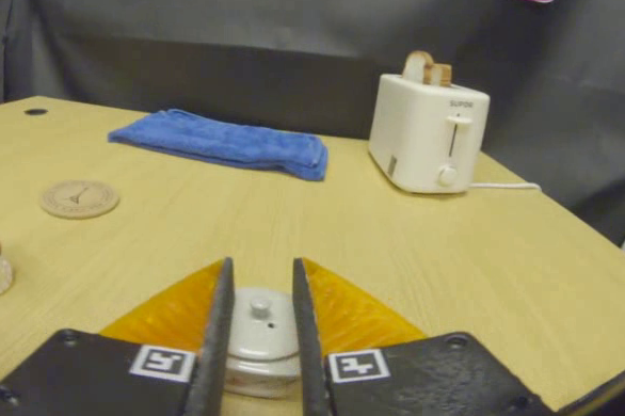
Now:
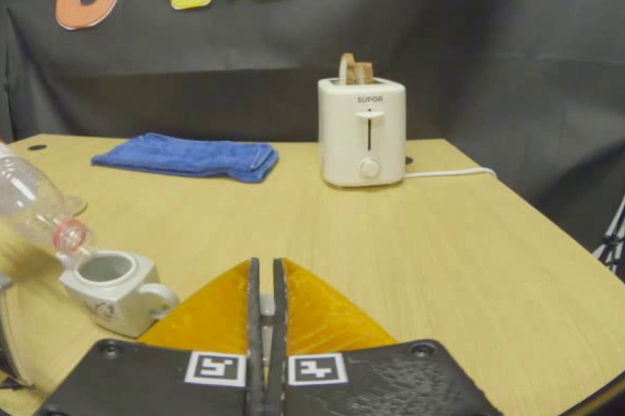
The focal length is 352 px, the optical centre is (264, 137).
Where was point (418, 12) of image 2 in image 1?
[483, 21]
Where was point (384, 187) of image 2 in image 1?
[452, 195]
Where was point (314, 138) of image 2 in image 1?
[363, 135]
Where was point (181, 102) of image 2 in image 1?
[213, 78]
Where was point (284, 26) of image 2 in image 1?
[347, 12]
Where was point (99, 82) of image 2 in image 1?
[117, 45]
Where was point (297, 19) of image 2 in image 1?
[362, 7]
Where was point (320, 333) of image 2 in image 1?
on the gripper
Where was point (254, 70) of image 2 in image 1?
[305, 53]
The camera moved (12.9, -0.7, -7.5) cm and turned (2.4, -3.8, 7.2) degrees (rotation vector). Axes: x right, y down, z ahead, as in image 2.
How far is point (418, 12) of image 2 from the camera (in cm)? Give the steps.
Same point in image 1: (483, 21)
Lens distortion: too large to triangulate
Depth ≈ 62.1 cm
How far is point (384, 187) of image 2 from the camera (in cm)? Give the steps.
Same point in image 1: (452, 195)
Lens distortion: too large to triangulate
Depth ≈ 50.3 cm
